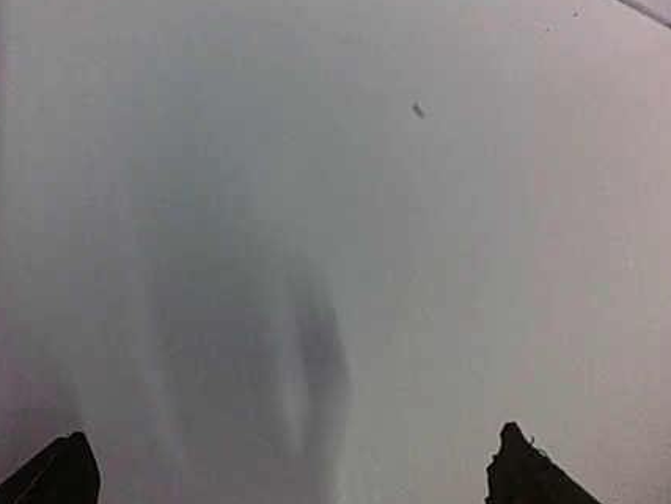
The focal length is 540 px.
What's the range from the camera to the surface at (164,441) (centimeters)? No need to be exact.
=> About 11 centimetres.
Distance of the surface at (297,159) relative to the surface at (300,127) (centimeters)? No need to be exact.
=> About 1 centimetre.
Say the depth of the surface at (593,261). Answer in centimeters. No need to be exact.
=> About 22 centimetres.
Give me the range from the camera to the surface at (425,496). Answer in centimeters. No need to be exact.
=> About 14 centimetres.
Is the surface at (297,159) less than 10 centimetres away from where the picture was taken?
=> Nope.
